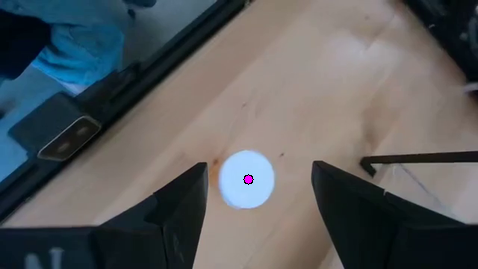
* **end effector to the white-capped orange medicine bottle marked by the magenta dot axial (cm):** 7.1
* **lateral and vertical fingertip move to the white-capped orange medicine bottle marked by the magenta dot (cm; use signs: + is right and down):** (-0.3, 4.5)
